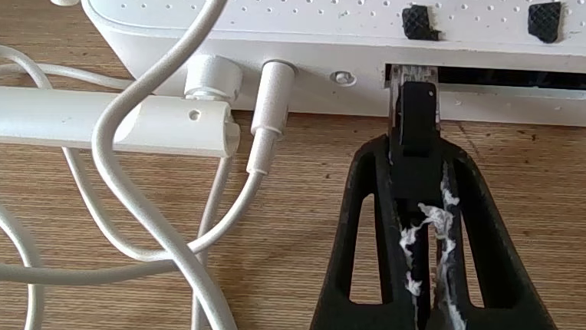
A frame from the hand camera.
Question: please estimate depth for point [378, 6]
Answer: 11.8 centimeters or so.

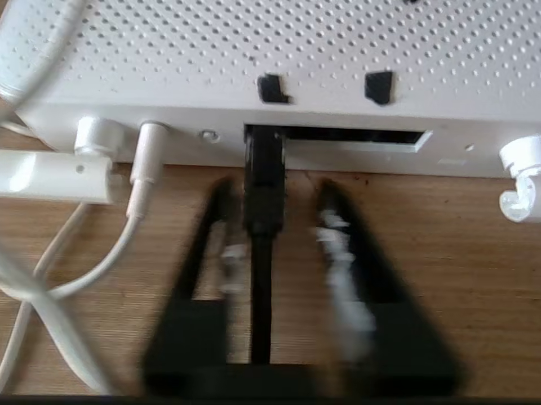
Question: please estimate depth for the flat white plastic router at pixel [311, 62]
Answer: 10.6 centimeters or so.

